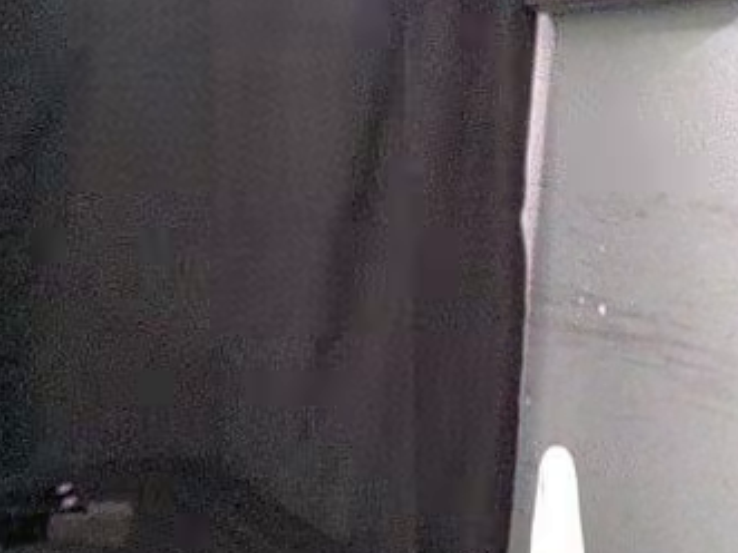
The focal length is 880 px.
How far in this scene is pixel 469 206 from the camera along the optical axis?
0.904 meters

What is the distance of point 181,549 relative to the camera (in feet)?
2.220

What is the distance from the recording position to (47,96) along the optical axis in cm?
78.9

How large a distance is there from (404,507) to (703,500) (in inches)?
12.81

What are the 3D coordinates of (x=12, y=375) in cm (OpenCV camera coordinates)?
(-31.0, 8.8, 81.7)

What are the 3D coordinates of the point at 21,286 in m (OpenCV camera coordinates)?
(-0.297, 0.009, 0.806)

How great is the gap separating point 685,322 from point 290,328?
386mm

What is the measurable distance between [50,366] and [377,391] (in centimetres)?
31.1

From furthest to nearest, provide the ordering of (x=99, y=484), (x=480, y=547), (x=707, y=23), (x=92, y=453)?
(x=480, y=547) → (x=92, y=453) → (x=99, y=484) → (x=707, y=23)

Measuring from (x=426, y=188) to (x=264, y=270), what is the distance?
0.599 ft

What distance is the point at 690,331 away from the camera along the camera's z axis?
77.4 cm

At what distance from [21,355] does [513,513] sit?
0.510 m

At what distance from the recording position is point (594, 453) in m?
0.863

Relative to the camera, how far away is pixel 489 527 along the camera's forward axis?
0.922 m

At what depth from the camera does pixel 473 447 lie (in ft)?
3.009

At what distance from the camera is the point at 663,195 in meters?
0.796

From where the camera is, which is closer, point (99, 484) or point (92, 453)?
point (99, 484)

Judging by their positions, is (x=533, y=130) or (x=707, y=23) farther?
(x=533, y=130)

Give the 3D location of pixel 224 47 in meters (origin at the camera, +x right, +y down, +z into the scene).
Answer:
(-0.130, -0.210, 0.838)

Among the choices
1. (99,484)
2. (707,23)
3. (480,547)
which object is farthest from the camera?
(480,547)

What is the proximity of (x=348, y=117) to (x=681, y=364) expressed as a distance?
15.80 inches

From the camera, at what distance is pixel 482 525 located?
920mm

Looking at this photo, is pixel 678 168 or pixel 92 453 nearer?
pixel 678 168
